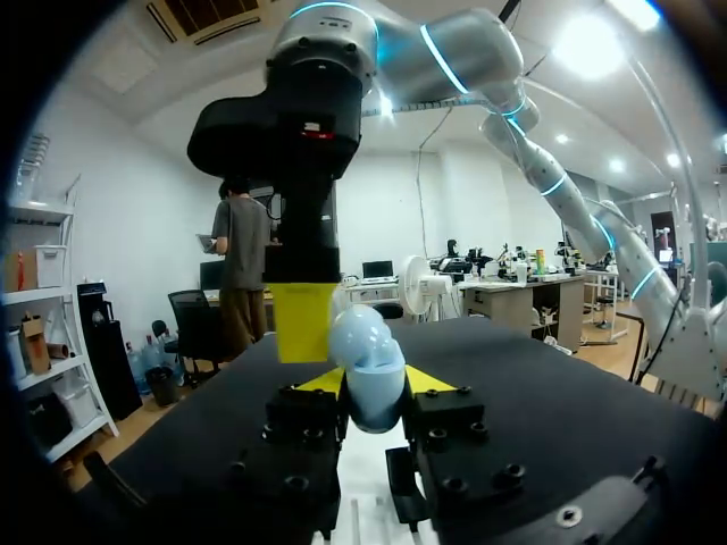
Query: Which of the surface at (307, 218) and the surface at (412, 335) is at the greater distance from the camera?
Result: The surface at (412, 335).
Query: Depth of the surface at (194, 198) from the viewer? (in cm)
Result: 232.9cm.
Query: Distance from the surface at (301, 80) to the surface at (412, 335)? (in cm)
Result: 58.9cm.
Query: Along the viewing direction, how far away is the surface at (422, 221)? (in cm)
Result: 278.5cm.
Query: Tell me how far into the scene the surface at (301, 80) sits, measured from the camera. (in cm)
Result: 10.5cm.
Query: Which sits closer to the camera, the surface at (545, 219) or the surface at (286, 304), in this frame?
Result: The surface at (286, 304).
